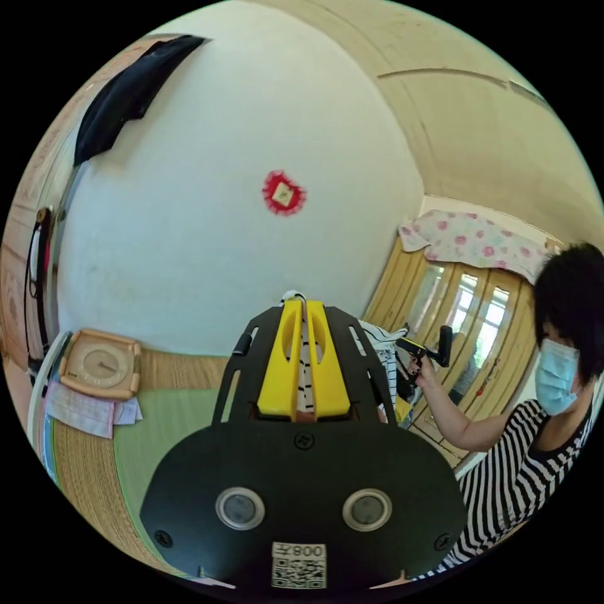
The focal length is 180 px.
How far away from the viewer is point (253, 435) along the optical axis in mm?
48

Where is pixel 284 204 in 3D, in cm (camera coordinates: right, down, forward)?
(-13.1, -69.9, 107.8)

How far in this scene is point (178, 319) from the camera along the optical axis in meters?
0.918

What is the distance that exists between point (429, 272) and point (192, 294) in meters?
2.599

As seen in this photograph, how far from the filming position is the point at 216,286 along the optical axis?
1014 mm

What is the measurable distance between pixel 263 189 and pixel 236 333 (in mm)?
999

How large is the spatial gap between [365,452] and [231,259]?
1126mm

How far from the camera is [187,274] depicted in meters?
0.867

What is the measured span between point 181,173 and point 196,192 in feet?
0.458

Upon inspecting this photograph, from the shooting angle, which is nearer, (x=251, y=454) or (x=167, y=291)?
(x=251, y=454)

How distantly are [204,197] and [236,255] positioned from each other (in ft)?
1.299

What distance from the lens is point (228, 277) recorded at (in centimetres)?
104.1

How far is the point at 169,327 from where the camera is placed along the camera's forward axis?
2.921ft

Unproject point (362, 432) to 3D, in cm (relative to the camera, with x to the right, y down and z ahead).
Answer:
(2.0, 4.2, 4.9)

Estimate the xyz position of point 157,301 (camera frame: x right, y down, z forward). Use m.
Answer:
(-0.816, -0.038, 0.794)

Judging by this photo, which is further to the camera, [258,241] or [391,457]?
[258,241]

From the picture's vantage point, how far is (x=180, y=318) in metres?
0.924

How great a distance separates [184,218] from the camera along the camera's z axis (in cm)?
73.6

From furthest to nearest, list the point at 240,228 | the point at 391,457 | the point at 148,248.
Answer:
the point at 240,228 > the point at 148,248 > the point at 391,457

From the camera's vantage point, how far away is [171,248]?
2.471 feet

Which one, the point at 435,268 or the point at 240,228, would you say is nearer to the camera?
the point at 240,228

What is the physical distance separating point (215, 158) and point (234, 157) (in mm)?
112

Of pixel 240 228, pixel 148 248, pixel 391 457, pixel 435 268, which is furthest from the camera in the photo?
pixel 435 268
